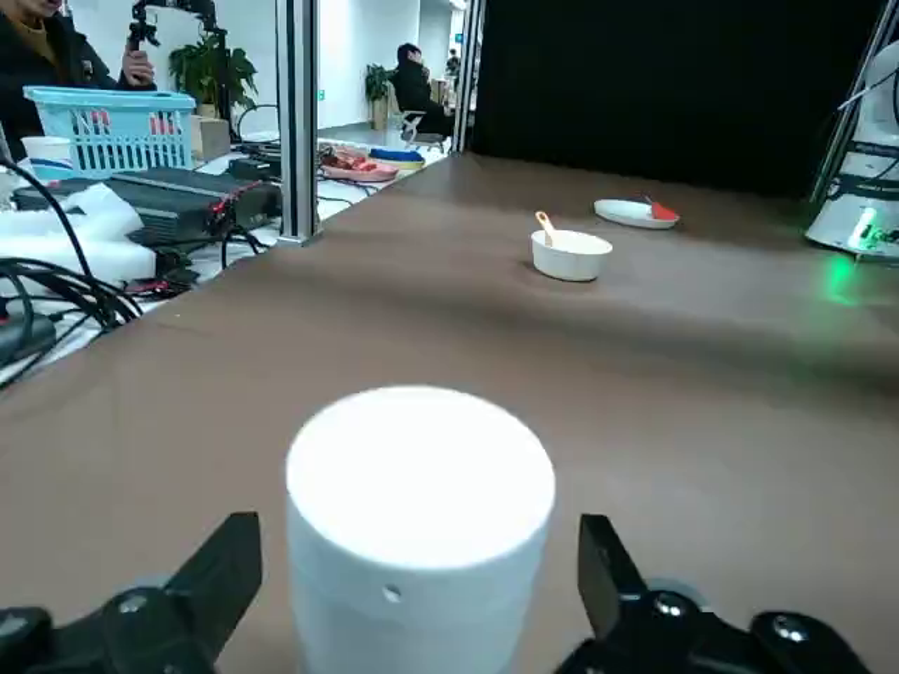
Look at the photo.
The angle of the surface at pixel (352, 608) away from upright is 0°.
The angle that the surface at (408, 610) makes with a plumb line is 0°.
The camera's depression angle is 26°.
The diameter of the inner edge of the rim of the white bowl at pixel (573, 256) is 10.6 centimeters.
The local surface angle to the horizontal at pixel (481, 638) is 89°.
